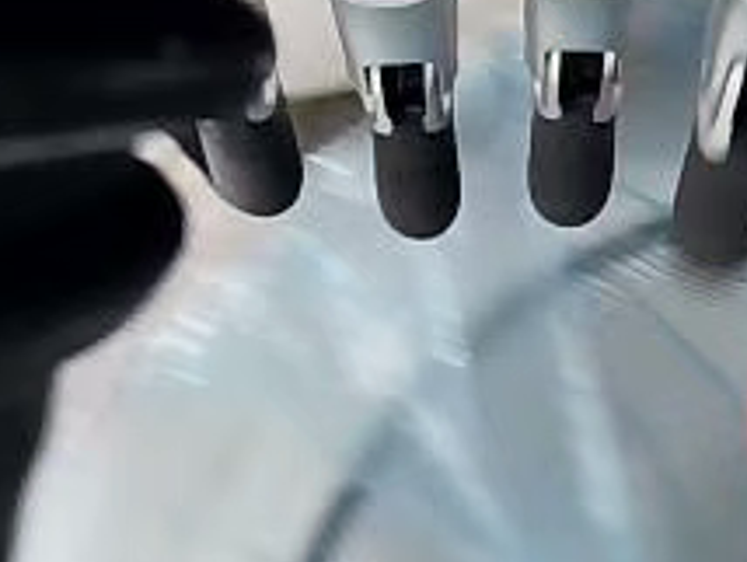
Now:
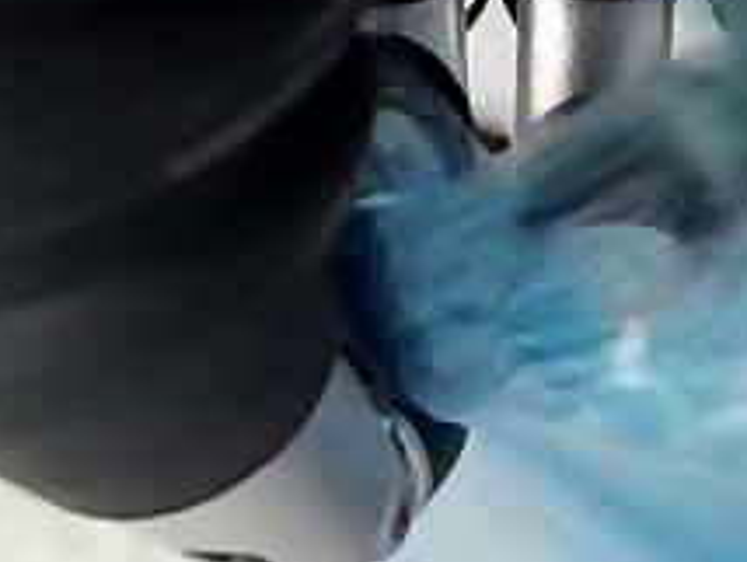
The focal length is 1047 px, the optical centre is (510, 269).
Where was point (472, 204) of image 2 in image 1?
moved
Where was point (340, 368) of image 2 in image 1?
on the gripper
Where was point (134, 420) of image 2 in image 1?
on the gripper
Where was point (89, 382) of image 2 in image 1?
on the gripper
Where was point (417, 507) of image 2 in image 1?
moved
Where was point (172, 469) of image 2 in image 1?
on the gripper
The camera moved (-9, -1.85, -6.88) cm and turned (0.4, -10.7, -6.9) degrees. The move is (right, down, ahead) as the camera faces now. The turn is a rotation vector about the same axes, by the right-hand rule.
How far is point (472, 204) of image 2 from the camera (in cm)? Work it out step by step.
Same point in image 1: it moved, so can't triangulate
Depth by eye: about 10.8 cm
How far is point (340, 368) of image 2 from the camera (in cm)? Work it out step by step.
Same point in image 1: it moves with the camera, so can't triangulate
Depth by eye: about 8.9 cm
